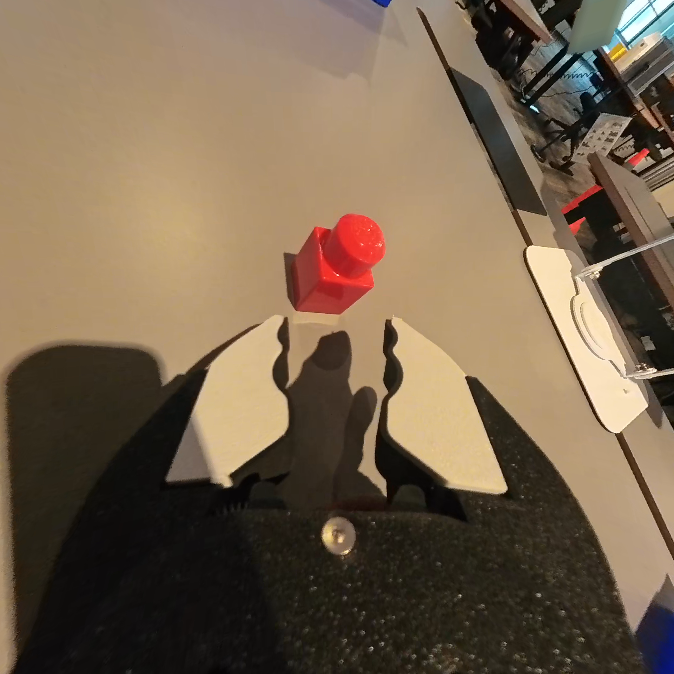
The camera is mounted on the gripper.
| viewer distance to the point at (540, 53) | 4229 millimeters. |
| measured distance the point at (74, 324) to the point at (165, 43) | 199 millimeters. |
| the point at (74, 324) camera range | 115 millimeters. |
| the point at (603, 622) / the point at (540, 53) distance | 6702 millimeters. |
| closer: the point at (550, 473) or the point at (603, 622) | The point at (603, 622). |
| range to the point at (393, 377) | 99 millimeters. |
| camera-to-point at (165, 43) distance | 184 millimeters. |
